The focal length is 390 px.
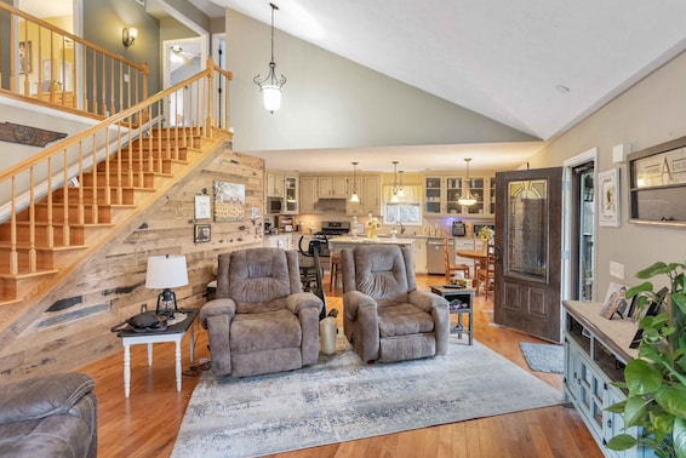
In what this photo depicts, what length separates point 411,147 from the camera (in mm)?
5114

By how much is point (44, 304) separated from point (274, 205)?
222 inches

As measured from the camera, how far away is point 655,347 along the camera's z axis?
4.96ft

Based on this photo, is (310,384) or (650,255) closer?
(650,255)

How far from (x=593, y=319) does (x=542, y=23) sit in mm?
1861

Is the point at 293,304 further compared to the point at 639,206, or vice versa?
the point at 293,304

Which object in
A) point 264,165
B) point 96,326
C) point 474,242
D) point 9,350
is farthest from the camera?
point 474,242

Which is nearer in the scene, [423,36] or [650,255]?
[650,255]

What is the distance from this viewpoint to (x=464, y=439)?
97.1 inches

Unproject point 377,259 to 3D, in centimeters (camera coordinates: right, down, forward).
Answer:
(38, 34, 428)

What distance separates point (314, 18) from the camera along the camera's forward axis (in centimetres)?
431

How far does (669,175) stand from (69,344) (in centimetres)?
476

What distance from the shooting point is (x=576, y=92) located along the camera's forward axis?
10.0 feet

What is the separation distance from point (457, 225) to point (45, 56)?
774cm

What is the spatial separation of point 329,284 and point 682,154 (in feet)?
20.2

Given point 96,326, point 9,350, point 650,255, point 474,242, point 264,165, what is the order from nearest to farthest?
1. point 650,255
2. point 9,350
3. point 96,326
4. point 264,165
5. point 474,242

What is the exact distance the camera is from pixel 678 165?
2.06 m

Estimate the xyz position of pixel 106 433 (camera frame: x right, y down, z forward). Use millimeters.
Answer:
(-1529, 1322, 2586)

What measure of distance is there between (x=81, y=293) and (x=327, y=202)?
5.95 meters

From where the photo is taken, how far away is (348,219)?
9237 millimetres

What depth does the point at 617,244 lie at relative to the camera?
2894 mm

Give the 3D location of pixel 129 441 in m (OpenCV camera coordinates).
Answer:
(-1.33, 1.33, 2.49)

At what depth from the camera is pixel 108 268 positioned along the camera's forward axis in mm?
3958
